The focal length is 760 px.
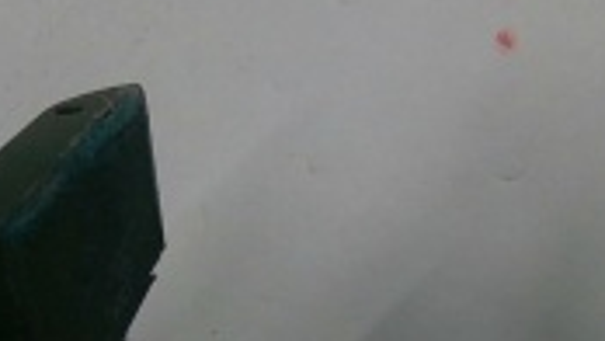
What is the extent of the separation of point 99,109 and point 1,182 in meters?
0.020

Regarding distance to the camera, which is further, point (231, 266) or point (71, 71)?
point (71, 71)

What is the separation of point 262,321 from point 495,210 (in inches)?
1.77

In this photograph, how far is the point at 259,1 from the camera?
0.168 m

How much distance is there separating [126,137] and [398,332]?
0.055 metres

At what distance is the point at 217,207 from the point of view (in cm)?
14.6

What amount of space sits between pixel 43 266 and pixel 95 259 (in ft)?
0.038

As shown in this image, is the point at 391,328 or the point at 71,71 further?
the point at 71,71

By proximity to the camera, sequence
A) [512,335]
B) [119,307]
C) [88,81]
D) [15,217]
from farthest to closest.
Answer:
[88,81]
[512,335]
[119,307]
[15,217]

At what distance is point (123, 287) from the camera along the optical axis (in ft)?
0.323

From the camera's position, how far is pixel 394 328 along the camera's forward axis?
125 mm

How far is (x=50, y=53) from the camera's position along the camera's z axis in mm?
178

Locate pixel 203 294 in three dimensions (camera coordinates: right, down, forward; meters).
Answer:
(-0.017, 0.022, 0.139)

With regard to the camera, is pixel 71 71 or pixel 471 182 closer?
pixel 471 182

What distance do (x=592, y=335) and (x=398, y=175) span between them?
0.146ft

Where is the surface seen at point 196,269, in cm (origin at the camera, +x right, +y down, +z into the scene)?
(-1.9, 1.8, 14.1)

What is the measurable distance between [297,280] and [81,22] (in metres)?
0.086

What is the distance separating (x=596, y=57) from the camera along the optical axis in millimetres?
137

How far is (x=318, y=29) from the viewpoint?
6.27 inches

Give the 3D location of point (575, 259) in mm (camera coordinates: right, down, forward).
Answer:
(45, 15, 121)

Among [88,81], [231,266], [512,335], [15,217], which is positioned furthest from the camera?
[88,81]

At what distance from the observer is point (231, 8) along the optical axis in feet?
0.555

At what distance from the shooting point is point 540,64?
140 mm
